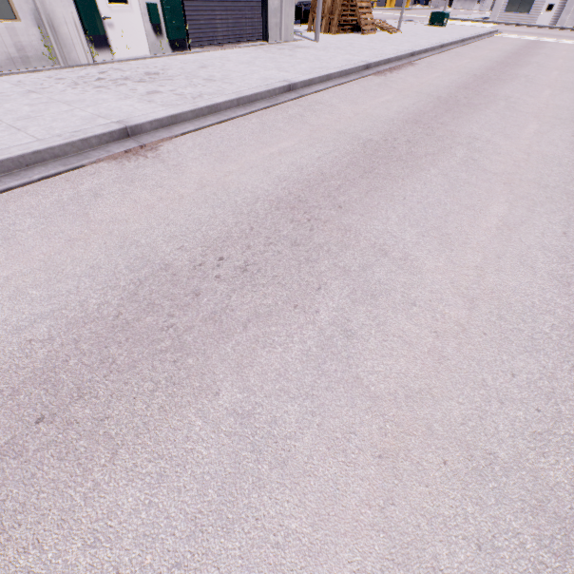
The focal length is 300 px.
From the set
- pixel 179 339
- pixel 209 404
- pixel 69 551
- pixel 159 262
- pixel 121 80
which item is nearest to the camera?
pixel 69 551

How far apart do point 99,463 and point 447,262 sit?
3.57m

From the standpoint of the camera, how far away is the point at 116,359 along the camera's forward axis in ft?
7.85

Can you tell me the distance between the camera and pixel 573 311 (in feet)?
9.52

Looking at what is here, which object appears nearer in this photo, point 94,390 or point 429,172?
point 94,390

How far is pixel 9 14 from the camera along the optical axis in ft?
26.6

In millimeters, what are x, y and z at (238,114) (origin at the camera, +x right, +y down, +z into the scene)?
(-1090, -3870, 6830)

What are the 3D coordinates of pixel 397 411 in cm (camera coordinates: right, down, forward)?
(79, 88, 216)

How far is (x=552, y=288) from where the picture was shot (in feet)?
10.3

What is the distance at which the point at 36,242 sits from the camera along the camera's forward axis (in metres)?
3.41

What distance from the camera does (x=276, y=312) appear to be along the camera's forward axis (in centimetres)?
279

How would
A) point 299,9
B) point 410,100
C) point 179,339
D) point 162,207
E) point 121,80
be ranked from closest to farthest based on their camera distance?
point 179,339
point 162,207
point 121,80
point 410,100
point 299,9

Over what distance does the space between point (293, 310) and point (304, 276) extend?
0.49m

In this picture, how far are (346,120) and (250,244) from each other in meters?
5.22

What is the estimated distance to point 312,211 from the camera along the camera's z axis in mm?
4073

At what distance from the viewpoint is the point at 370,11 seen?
19.4m

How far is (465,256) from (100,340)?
380 centimetres

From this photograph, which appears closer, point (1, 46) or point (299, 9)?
point (1, 46)

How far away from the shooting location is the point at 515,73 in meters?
12.5

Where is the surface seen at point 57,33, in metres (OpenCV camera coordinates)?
(-6.52, -7.20, 8.76)

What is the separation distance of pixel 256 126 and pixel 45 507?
6.66 m

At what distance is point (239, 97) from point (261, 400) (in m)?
7.30
